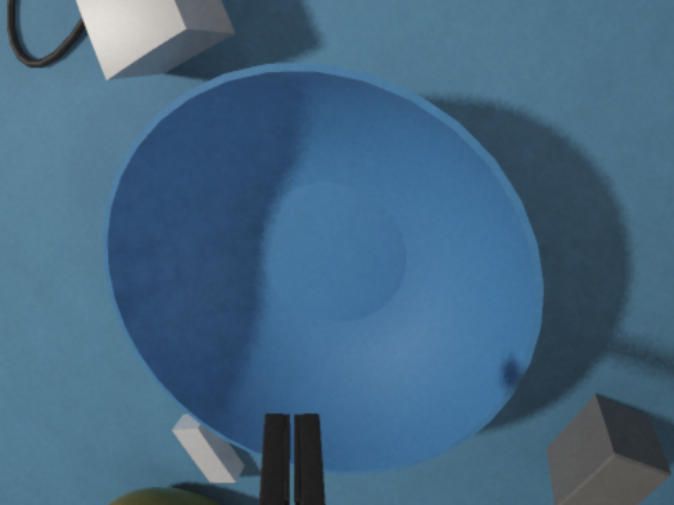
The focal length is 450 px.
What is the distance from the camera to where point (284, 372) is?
0.830ft

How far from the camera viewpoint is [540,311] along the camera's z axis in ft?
0.518

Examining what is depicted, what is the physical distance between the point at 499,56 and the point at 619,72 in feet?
0.195

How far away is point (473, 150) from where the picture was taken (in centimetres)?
14.3

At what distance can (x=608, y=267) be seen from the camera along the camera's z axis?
20.8cm

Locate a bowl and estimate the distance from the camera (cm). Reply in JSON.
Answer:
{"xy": [323, 264], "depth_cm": 24.0}

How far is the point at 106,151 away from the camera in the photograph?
0.811ft

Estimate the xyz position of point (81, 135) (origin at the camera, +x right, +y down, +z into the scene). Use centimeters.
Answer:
(-16.1, -7.5, 24.7)

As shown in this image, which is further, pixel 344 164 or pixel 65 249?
pixel 65 249

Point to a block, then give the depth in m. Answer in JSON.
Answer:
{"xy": [208, 451], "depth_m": 0.306}

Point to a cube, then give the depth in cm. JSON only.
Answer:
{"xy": [153, 11], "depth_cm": 16.1}

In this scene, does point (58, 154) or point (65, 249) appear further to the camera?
point (65, 249)

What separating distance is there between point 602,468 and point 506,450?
0.263ft

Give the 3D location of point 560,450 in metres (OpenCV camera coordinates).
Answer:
(0.142, 0.122, 0.241)

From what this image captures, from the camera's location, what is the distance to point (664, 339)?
0.214m

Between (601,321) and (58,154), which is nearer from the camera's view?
(601,321)

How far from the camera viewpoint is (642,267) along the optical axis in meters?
0.203

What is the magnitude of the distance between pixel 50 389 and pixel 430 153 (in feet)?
1.333

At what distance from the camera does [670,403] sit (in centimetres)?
22.7

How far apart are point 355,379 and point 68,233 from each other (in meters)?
0.220
